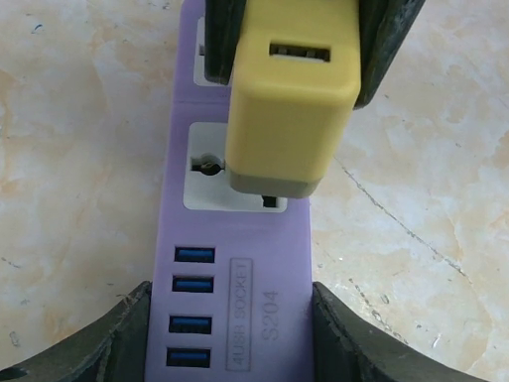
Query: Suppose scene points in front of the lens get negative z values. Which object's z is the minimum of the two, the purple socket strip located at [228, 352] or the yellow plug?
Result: the purple socket strip
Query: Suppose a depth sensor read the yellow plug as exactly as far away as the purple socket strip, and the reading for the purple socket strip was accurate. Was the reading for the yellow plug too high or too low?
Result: too high
